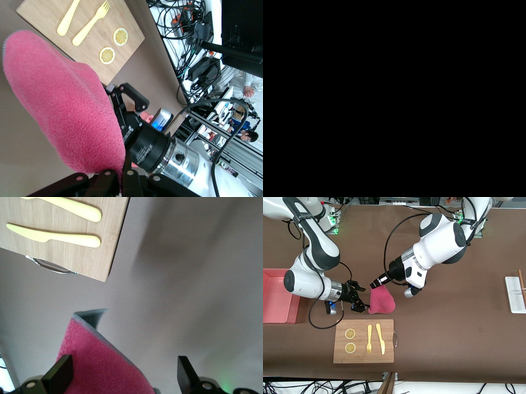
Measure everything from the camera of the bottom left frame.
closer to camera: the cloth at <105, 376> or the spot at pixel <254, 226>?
the cloth at <105, 376>
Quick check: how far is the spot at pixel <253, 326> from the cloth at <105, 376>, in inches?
~16in
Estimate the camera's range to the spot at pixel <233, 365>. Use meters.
~0.54m
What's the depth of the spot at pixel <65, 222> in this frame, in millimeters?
~307mm
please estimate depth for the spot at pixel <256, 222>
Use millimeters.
~267mm
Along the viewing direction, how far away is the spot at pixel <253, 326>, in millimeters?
~413mm
